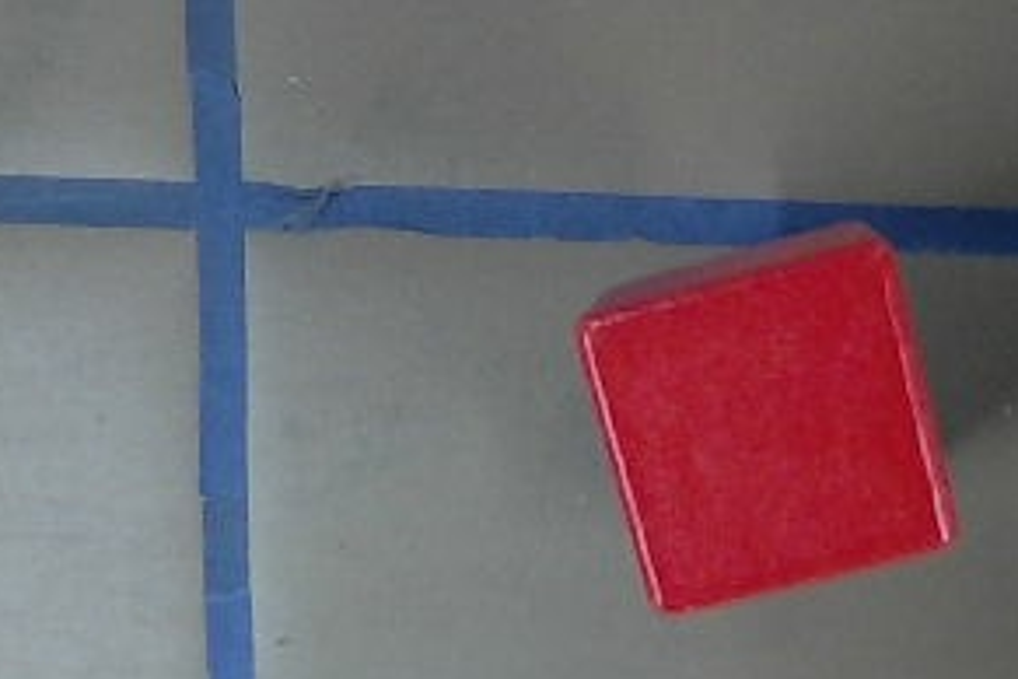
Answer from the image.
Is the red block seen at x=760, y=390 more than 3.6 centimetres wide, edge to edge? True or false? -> true
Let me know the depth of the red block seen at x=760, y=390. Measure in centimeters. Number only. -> 25.1
